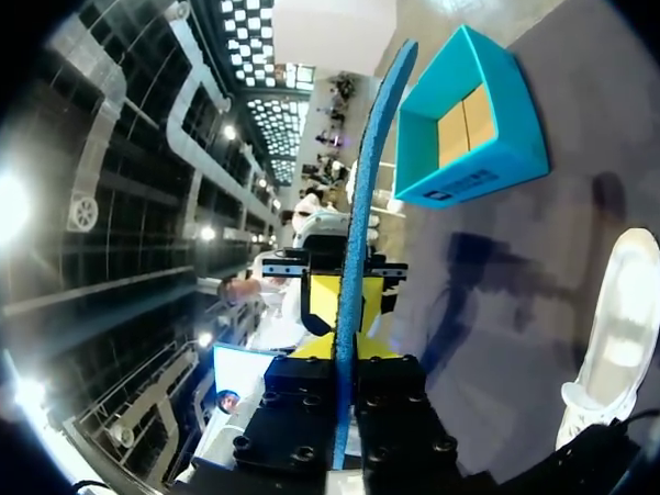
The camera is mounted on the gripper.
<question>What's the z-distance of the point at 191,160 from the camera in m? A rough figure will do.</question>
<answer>5.0m</answer>
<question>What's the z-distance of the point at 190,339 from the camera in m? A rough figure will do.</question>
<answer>5.5m</answer>
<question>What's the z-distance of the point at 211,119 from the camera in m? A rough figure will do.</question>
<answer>5.3m</answer>
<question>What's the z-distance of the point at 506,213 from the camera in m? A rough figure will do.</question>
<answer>0.3m</answer>
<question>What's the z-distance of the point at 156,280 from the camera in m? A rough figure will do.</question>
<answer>4.4m</answer>
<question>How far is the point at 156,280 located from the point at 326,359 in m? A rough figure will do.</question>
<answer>6.1m</answer>
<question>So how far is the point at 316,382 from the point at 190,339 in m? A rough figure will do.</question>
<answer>7.3m</answer>
